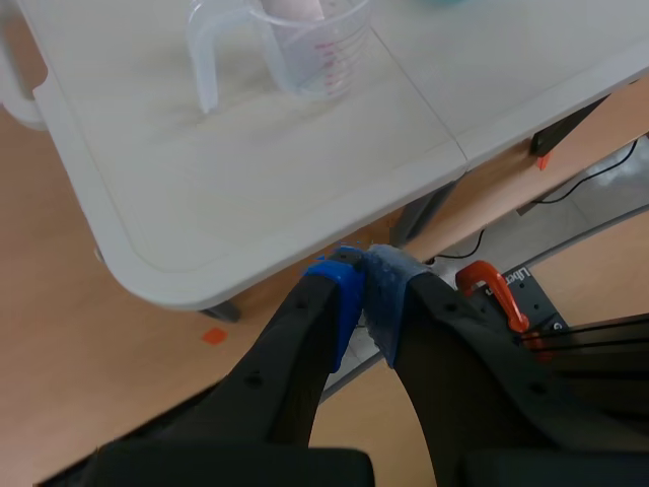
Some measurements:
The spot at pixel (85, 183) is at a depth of 0.289 m.
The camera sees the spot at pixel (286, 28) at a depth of 0.243 m.
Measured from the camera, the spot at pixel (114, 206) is 0.286 m away.
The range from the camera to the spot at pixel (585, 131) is 0.571 m.
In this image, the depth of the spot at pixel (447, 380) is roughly 0.084 m.
